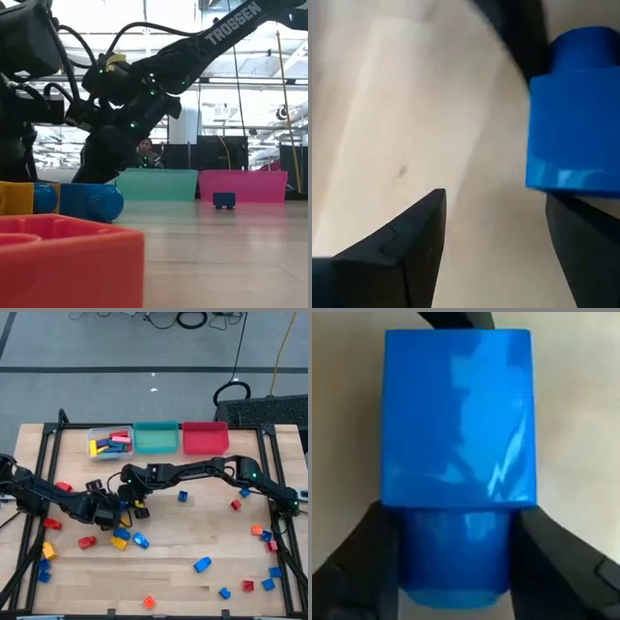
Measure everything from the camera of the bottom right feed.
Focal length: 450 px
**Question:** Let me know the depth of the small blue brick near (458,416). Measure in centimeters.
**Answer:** 8.3 cm.

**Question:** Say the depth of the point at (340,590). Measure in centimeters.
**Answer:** 6.5 cm.

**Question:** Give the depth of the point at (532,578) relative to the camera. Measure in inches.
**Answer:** 3.5 in.

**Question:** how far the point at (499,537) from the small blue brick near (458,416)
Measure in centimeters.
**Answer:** 2.5 cm.

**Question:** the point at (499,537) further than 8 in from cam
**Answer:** No.

